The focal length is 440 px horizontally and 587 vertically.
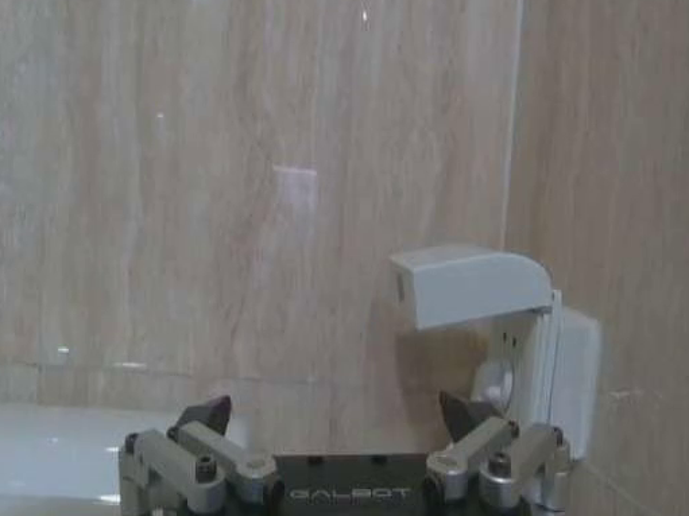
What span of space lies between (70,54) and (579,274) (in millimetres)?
518

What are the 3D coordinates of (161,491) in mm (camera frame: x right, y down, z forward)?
(-63, 60, 143)

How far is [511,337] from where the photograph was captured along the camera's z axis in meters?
0.377

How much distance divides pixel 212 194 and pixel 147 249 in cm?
7.8

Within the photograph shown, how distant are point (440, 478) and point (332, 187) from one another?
1.194 feet

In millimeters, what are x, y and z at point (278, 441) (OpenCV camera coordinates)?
(-71, 145, 453)

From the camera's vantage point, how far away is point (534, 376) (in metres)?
0.352

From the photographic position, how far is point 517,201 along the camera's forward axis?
1.641 feet

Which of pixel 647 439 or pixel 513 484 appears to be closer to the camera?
pixel 513 484

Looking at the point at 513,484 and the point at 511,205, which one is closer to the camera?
the point at 513,484

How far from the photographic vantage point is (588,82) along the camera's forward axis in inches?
15.87

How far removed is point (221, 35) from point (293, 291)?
0.217 m

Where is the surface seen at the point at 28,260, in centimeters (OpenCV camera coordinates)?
(-31.5, 0.2, 41.5)

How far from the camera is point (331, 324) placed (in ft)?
1.531

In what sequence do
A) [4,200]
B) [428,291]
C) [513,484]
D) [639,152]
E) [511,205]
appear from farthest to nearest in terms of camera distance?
[511,205]
[4,200]
[639,152]
[428,291]
[513,484]

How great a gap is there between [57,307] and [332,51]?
0.348 metres

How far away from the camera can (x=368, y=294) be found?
0.476 m

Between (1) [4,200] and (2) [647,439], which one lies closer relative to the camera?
(2) [647,439]

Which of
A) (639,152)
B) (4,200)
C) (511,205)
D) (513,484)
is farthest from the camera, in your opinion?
(511,205)

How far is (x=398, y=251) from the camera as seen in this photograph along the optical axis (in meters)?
0.483

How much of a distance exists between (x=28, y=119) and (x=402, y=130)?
386 millimetres

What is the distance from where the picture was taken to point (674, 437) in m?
0.305

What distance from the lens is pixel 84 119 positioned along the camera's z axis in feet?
1.408
